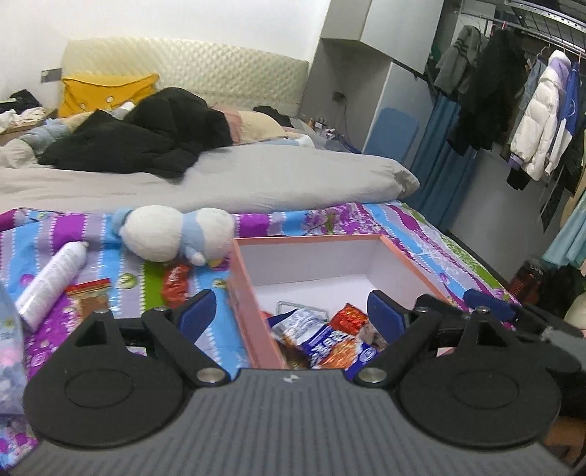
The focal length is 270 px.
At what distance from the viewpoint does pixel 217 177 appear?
780 millimetres

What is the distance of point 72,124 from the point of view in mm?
735

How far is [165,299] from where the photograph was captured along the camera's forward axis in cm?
43.1

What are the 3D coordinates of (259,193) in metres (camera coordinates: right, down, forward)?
(-0.088, -0.098, 0.731)

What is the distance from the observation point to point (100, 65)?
3.846 feet

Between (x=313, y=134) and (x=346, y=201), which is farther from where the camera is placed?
(x=313, y=134)

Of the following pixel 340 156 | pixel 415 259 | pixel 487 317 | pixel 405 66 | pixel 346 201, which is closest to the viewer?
pixel 487 317

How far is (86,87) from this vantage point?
1.123 m

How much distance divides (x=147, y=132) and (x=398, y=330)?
0.840m

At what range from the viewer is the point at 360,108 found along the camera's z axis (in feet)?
6.623

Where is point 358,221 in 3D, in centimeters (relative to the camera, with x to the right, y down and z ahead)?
(21.2, -2.6, 86.4)

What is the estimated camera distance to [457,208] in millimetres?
2243

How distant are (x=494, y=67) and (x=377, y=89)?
98.8cm

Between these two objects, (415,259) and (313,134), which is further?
(313,134)

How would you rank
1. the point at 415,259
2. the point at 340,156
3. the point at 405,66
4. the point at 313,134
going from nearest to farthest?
the point at 415,259, the point at 340,156, the point at 313,134, the point at 405,66

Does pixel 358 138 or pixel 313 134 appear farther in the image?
pixel 358 138

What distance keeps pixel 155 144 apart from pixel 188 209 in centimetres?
28.2

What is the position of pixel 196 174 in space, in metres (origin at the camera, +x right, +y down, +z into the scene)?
(-0.281, -0.162, 0.764)

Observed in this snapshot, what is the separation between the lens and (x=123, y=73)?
4.232ft

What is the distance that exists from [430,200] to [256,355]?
2.457 m

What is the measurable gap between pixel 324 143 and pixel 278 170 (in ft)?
2.009

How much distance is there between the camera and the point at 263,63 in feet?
5.603

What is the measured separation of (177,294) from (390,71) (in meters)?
2.042
